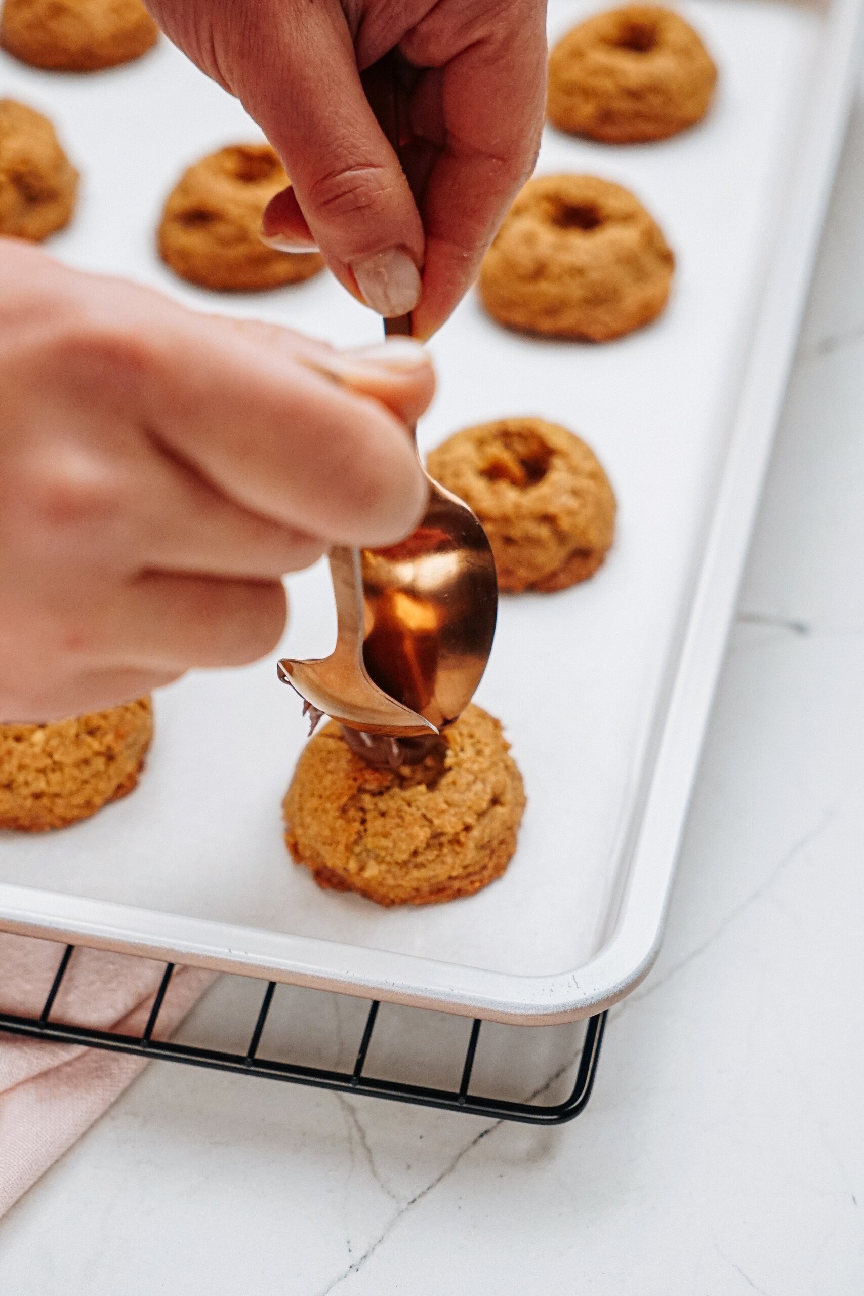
Prompt: What distance is the copper spoon at pixel (x=403, y=599) from the camera at?
(A) 93.5 centimeters
(B) 150.5 centimeters
(C) 58.1 centimeters
(D) 36.1 centimeters
Response: (D)

Prompt: Please compute the straight-line distance between the spot at pixel (x=140, y=482) and the cookie with indentation at pixel (x=407, y=814).
(A) 8.3 centimeters
(B) 14.1 centimeters
Response: (B)

Prompt: From where this photo was taken, how far away is the cookie with indentation at pixel (x=407, y=814)?
(A) 24.6 centimeters
(B) 62.1 centimeters
(C) 39.1 centimeters
(D) 15.5 centimeters
Response: (C)

Prompt: How far does the camera sit from the spot at pixel (x=140, y=482)?
(A) 26.6 centimeters
(B) 13.3 centimeters
Response: (A)

Prompt: I need to know if the spot at pixel (x=380, y=777) is closer than 80 centimeters to the camera.
(A) Yes
(B) No
Response: (A)

Prompt: Which is farther away in this picture, the spot at pixel (x=302, y=1109) or the spot at pixel (x=652, y=268)?
(A) the spot at pixel (x=302, y=1109)
(B) the spot at pixel (x=652, y=268)
Response: (B)

Prompt: Measure how far the copper spoon at pixel (x=403, y=599) and the spot at pixel (x=380, y=777) are from each other.
(A) 8.6 centimeters
(B) 4.9 centimeters
(C) 15.1 centimeters
(D) 26.7 centimeters
Response: (B)

